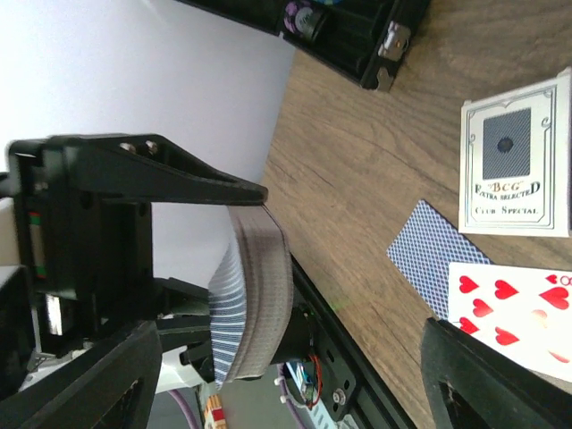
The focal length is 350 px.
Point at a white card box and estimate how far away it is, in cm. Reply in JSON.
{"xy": [515, 131], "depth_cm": 21.0}
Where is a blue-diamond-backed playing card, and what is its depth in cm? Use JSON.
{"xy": [427, 243], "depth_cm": 28.6}
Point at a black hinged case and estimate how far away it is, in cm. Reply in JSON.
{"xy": [376, 33], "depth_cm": 29.7}
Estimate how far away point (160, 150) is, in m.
0.176
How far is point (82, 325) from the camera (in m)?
0.163
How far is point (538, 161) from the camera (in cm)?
19.8
